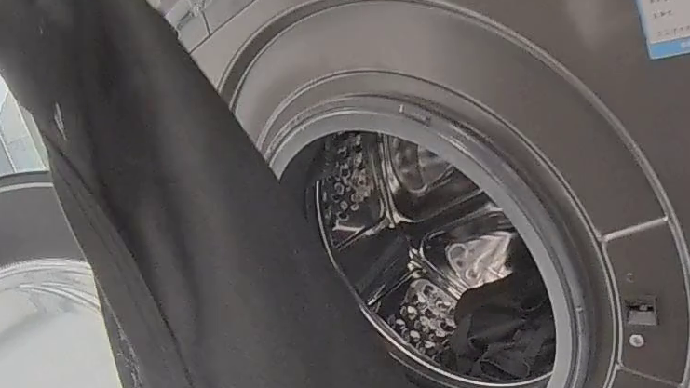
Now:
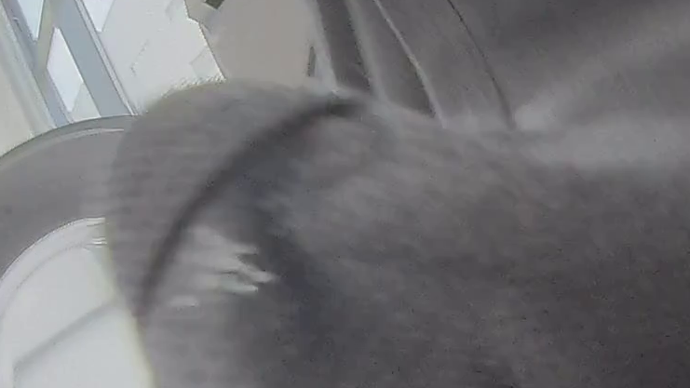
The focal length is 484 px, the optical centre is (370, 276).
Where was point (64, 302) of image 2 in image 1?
out of view
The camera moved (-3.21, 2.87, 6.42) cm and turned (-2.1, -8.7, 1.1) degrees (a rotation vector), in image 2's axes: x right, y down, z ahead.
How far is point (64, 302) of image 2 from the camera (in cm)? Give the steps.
Match in image 1: out of view, so can't triangulate
Depth ≈ 36.6 cm
